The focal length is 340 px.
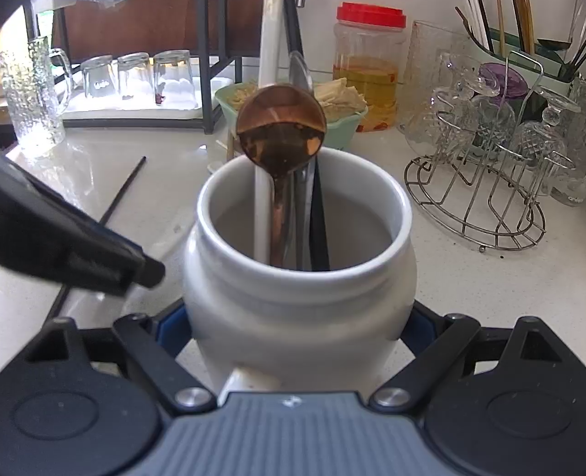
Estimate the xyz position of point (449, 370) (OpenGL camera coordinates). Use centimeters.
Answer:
(3.5, -3.0, -6.7)

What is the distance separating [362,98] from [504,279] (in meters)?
0.221

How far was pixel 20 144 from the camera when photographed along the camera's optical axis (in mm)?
364

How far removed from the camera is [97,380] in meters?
0.055

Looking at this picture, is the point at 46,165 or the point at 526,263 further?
the point at 46,165

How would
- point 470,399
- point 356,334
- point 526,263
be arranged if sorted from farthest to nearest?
point 526,263, point 356,334, point 470,399

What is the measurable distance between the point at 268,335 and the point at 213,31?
0.451 metres

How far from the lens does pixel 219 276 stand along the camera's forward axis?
8.1 cm

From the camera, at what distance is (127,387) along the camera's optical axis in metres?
0.055

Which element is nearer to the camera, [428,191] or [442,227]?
[442,227]

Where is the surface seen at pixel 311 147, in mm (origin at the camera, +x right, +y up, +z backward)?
(5, 25, -89)

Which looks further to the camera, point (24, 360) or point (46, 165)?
point (46, 165)

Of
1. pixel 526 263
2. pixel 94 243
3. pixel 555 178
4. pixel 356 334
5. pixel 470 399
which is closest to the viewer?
pixel 470 399

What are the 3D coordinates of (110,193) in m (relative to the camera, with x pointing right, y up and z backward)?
(-0.188, 0.044, -0.311)

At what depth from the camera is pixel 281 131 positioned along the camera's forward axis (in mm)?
87

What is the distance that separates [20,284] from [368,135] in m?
0.437

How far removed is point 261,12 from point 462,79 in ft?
0.916

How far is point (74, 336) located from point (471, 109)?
1.170 feet

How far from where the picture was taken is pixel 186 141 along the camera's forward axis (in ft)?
1.290

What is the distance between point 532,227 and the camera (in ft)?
0.985

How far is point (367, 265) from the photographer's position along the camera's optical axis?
75 millimetres

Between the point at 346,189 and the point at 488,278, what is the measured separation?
20.9cm

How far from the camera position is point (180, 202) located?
305 mm
